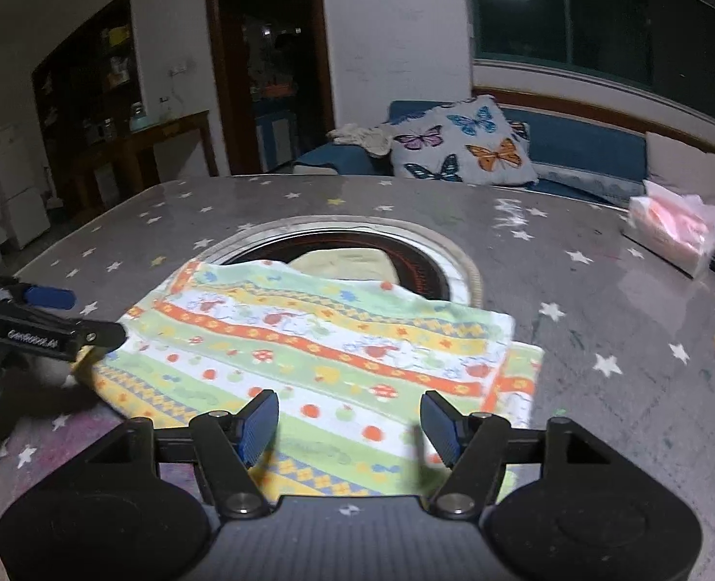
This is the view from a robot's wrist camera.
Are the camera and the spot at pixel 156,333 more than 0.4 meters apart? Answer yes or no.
no
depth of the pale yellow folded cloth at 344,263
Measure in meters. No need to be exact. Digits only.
0.3
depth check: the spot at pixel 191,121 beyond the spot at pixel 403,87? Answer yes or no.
yes
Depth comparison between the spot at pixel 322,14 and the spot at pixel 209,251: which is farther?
spot at pixel 322,14
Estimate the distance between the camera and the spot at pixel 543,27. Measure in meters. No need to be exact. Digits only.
1.7
